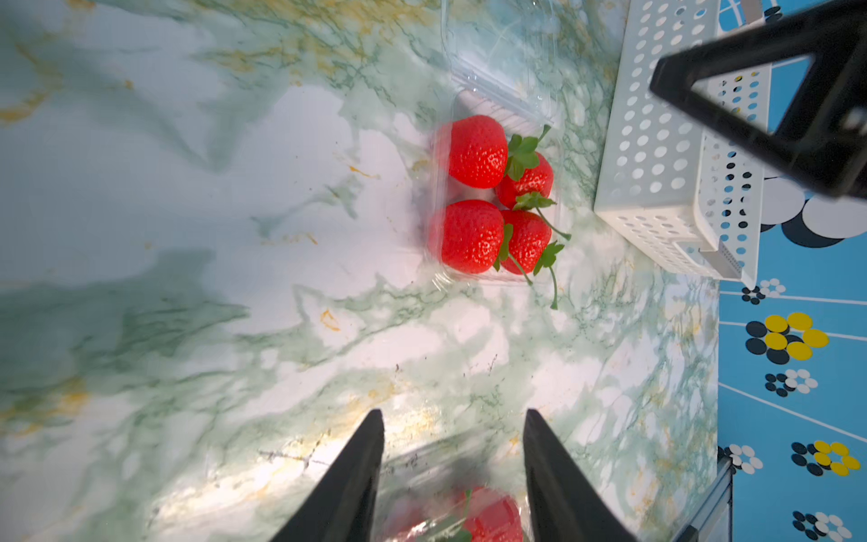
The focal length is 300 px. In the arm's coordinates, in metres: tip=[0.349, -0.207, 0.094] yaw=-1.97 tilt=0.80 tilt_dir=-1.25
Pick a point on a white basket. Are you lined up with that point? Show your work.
White basket: at (678, 193)
Spot straight below the gripper: (354, 362)
Offset right in the picture ≈ 0.220 m
Offset up in the picture ≈ 0.097 m
Picture right, in the arm's axes = (cos(yaw), sin(yaw)) = (cos(-1.97), sin(-1.97)) = (-0.389, -0.921)
Picture up, in the arm's axes = (-sin(yaw), cos(yaw)) = (0.921, -0.389)
Move = offset right * picture right + offset up * picture up = 0.220 * (-0.389, -0.921) + 0.097 * (0.921, -0.389) = (0.004, -0.240) m
Goal = tip + move = (0.349, -0.207) + (0.004, -0.240) = (0.353, -0.447) m
Length of the move = sqrt(0.004^2 + (-0.240)^2) = 0.240 m
Lined up (within 0.02 m)? 0.240 >= 0.02, so no
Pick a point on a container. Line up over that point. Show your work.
Container: at (498, 38)
Spot straight below the gripper: (354, 362)
Offset right in the picture ≈ 0.097 m
Offset up in the picture ≈ 0.196 m
Picture right, in the arm's axes = (cos(yaw), sin(yaw)) = (cos(-1.97), sin(-1.97)) = (-0.389, -0.921)
Picture up, in the arm's axes = (-sin(yaw), cos(yaw)) = (0.921, -0.389)
Move = offset right * picture right + offset up * picture up = 0.097 * (-0.389, -0.921) + 0.196 * (0.921, -0.389) = (0.143, -0.166) m
Goal = tip + move = (0.349, -0.207) + (0.143, -0.166) = (0.492, -0.373) m
Length of the move = sqrt(0.143^2 + (-0.166)^2) = 0.219 m
Lined up before moving (within 0.02 m)? 0.219 >= 0.02, so no
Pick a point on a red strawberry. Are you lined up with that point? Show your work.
Red strawberry: at (480, 147)
Spot straight below the gripper: (354, 362)
Offset right in the picture ≈ 0.061 m
Offset up in the picture ≈ 0.109 m
Picture right, in the arm's axes = (cos(yaw), sin(yaw)) = (cos(-1.97), sin(-1.97)) = (-0.389, -0.921)
Picture up, in the arm's axes = (-sin(yaw), cos(yaw)) = (0.921, -0.389)
Move = offset right * picture right + offset up * picture up = 0.061 * (-0.389, -0.921) + 0.109 * (0.921, -0.389) = (0.077, -0.099) m
Goal = tip + move = (0.349, -0.207) + (0.077, -0.099) = (0.426, -0.306) m
Length of the move = sqrt(0.077^2 + (-0.099)^2) = 0.125 m
Lined up (within 0.02 m)? 0.125 >= 0.02, so no
